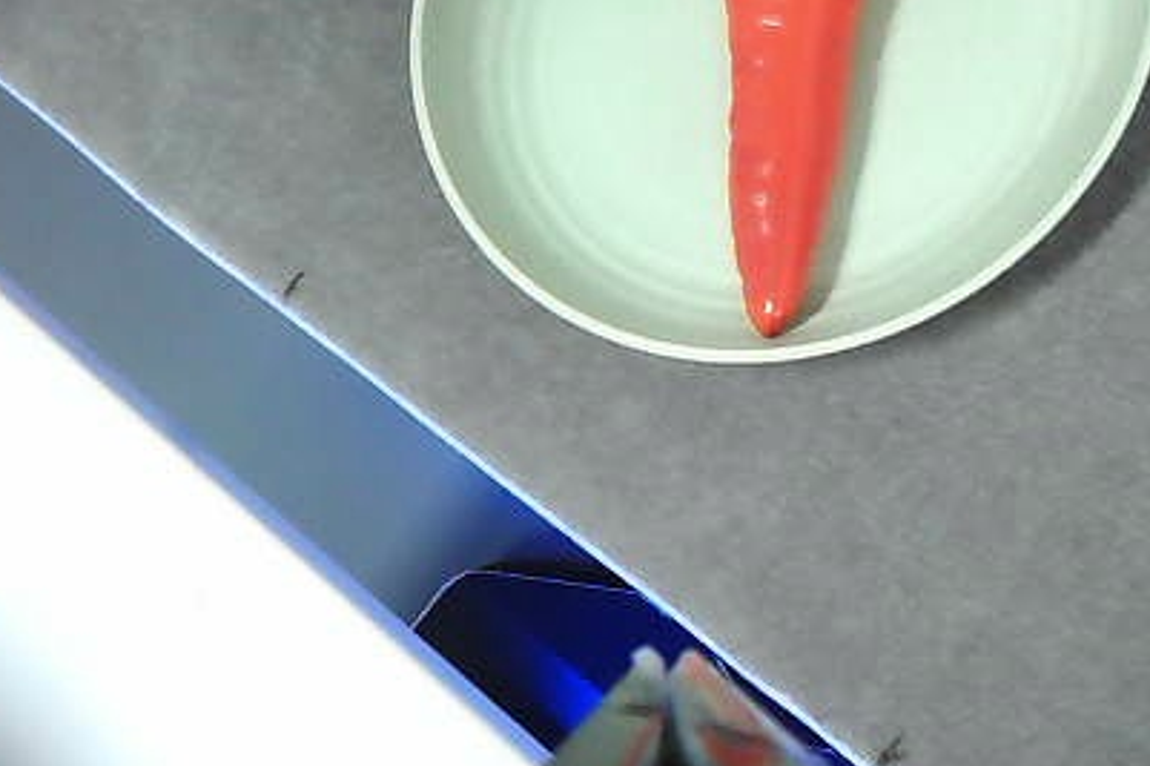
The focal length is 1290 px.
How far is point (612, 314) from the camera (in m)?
0.342
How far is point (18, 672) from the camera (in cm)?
39.6
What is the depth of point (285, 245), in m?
0.389
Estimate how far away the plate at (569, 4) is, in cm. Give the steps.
Physical size ≈ 19.5 cm
Edges: (411, 61), (1148, 61)
Size in the image = 1148 - 411 = 737 px
Depth = focal length * physical size / size in the image = 1290 * 19.5 / 737 = 34.1 cm
